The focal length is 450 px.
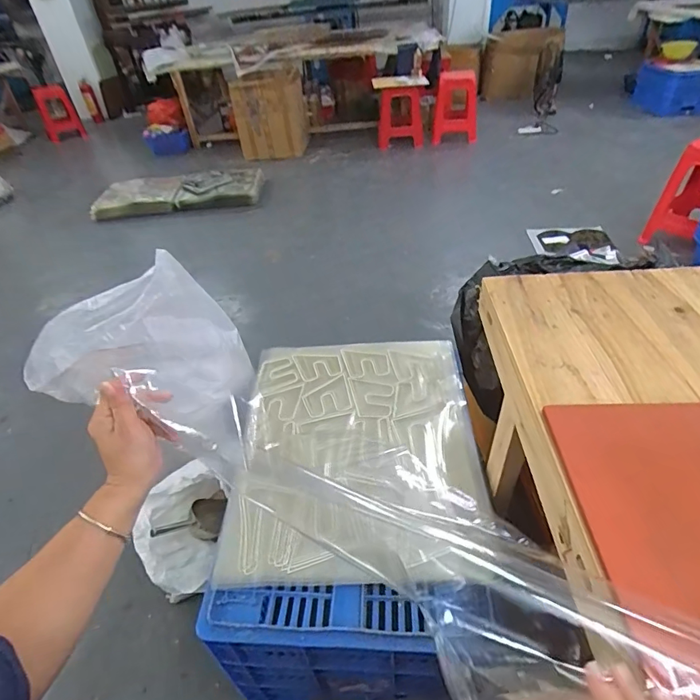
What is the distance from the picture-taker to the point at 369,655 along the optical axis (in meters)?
0.716

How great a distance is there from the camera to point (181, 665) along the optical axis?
1.025 meters

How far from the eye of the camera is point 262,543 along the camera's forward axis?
29.56 inches

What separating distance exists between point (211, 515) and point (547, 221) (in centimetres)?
214.2

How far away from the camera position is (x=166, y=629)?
1.080m

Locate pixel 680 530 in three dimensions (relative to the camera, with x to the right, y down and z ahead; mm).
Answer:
(341, 187, 462)

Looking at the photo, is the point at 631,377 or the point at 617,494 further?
the point at 631,377

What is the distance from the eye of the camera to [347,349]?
3.673 ft

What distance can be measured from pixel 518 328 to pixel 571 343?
0.080 meters

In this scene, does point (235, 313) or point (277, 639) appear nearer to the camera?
point (277, 639)

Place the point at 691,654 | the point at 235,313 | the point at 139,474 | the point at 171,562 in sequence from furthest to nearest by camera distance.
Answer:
1. the point at 235,313
2. the point at 171,562
3. the point at 139,474
4. the point at 691,654

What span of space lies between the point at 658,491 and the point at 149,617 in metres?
1.146

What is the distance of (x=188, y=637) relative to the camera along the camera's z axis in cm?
106.5

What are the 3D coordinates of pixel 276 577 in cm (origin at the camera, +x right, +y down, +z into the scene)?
(-11.7, 36.1, 71.0)

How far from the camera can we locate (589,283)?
78.5 centimetres

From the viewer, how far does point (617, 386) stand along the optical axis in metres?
0.601

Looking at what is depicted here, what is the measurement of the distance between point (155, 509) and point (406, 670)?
2.176 ft

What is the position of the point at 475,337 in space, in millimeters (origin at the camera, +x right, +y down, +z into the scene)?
(314, -31, 1123)

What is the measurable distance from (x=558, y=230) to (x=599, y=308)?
178.6cm

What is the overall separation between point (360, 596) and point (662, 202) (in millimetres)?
2182

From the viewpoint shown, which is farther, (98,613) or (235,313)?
(235,313)

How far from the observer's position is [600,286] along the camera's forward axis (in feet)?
2.540

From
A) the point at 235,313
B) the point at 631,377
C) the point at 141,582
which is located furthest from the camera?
the point at 235,313
